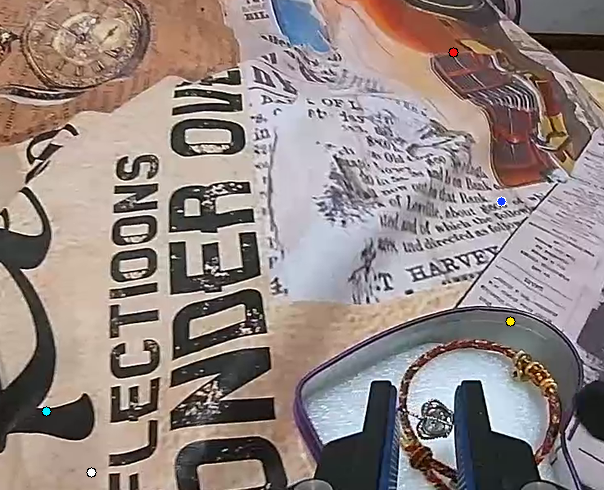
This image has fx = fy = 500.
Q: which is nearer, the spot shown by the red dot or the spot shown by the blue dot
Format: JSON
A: {"result": "spot shown by the blue dot"}
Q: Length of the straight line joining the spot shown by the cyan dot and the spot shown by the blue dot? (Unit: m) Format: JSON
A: {"result_m": 0.252}
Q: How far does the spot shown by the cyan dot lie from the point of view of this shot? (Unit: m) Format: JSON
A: {"result_m": 0.169}
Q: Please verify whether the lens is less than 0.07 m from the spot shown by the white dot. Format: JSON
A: {"result": false}
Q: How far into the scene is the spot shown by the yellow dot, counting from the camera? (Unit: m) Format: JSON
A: {"result_m": 0.172}
